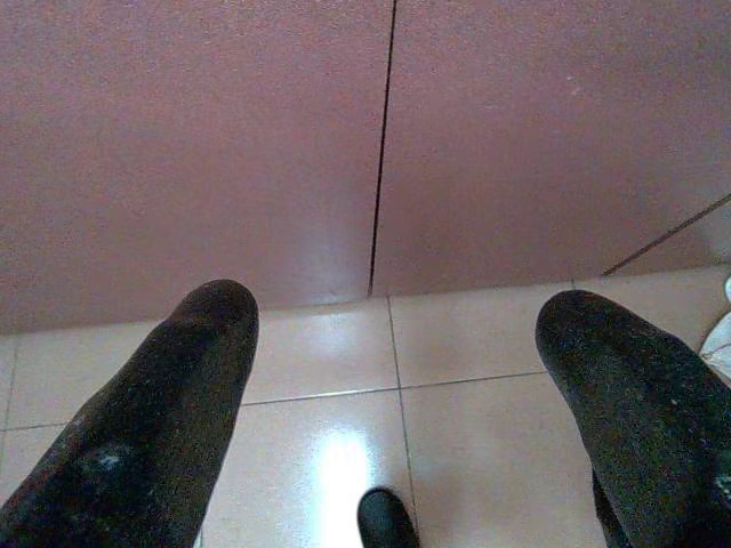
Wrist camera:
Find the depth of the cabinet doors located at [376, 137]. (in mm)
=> The cabinet doors located at [376, 137] sits 320 millimeters from the camera.
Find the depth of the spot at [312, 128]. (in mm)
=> The spot at [312, 128] sits 304 millimeters from the camera.
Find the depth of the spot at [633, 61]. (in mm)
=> The spot at [633, 61] sits 273 millimeters from the camera.
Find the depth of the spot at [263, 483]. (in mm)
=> The spot at [263, 483] sits 661 millimeters from the camera.
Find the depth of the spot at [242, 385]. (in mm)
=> The spot at [242, 385] sits 94 millimeters from the camera.
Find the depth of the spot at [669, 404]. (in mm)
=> The spot at [669, 404] sits 63 millimeters from the camera.
